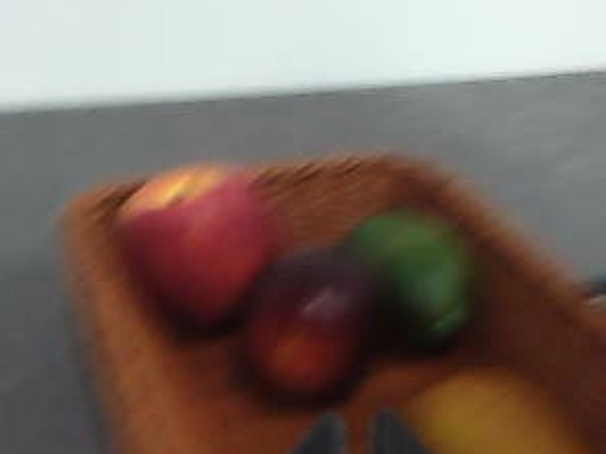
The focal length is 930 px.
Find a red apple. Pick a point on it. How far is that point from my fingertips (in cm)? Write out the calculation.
Where the fingertips would meet: at (366, 441), depth ~ 12.3 cm
Red apple: at (200, 235), depth ~ 39.7 cm
Ahead = object depth - fingertip depth = 39.7 - 12.3 = 27.4 cm
Right of the fingertips ~ -6.8 cm
Down from the fingertips ~ -2.2 cm
Distance = sqrt(ahead**2 + right**2 + down**2) = sqrt(27.4**2 + (-6.8)**2 + (-2.2)**2) = 28.3 cm
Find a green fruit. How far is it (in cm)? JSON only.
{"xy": [418, 255], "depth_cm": 40.9}
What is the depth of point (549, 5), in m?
0.852
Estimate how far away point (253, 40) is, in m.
0.762
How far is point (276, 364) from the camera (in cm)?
36.7
